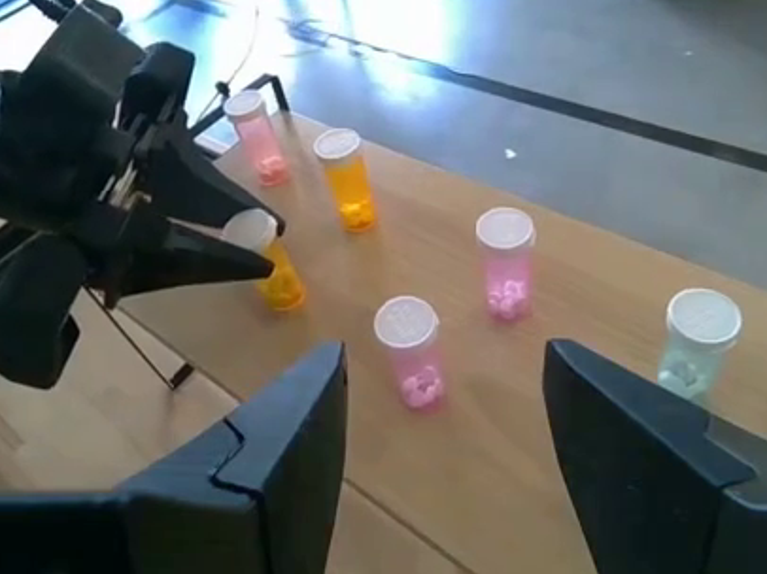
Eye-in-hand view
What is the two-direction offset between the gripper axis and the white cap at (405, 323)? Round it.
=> To center the white cap at (405, 323) on the tool axis, the gripper moves 1cm to the left and 6cm down.
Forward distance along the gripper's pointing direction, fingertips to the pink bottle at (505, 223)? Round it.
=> 18cm ahead.
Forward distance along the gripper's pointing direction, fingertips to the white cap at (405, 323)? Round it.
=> 14cm ahead.
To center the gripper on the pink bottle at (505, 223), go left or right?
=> I'd say right.
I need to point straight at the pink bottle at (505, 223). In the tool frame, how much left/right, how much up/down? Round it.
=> Move the gripper 4cm to the right and 3cm down.
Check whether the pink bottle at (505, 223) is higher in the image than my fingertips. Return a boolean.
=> True.
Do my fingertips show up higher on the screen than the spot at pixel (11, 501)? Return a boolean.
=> True.
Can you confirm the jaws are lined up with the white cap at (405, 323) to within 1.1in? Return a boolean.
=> false
